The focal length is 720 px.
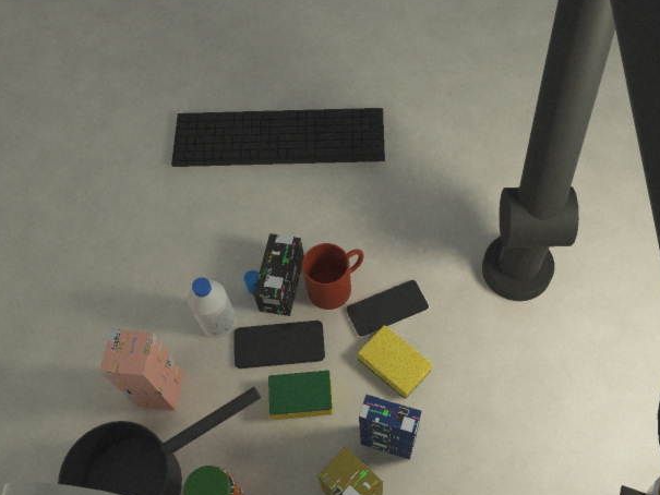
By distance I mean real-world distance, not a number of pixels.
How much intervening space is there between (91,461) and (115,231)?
450 mm

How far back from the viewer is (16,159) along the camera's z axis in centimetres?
152.3

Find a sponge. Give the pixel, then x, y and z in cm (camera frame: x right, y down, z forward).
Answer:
(394, 361), at (11.1, 19.7, 123.1)

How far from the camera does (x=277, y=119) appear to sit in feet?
4.984

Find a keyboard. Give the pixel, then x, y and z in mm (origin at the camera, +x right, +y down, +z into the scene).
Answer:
[278, 137], at (-105, -225, 1497)

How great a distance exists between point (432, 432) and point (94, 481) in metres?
0.568

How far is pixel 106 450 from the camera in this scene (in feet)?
3.983

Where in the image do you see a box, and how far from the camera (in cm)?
(142, 370), 108.0 cm

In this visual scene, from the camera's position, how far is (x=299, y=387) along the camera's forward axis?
1.211 meters

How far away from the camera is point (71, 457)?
1134mm

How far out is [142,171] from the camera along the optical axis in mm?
1492

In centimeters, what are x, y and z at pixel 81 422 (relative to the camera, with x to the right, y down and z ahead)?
(-42.8, 30.2, 124.5)

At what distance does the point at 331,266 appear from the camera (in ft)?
4.395

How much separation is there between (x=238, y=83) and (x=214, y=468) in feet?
2.830

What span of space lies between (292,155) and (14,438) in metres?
0.731

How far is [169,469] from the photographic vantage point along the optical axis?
110.9 cm

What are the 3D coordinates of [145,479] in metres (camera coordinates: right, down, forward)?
(-0.305, 0.384, 1.187)
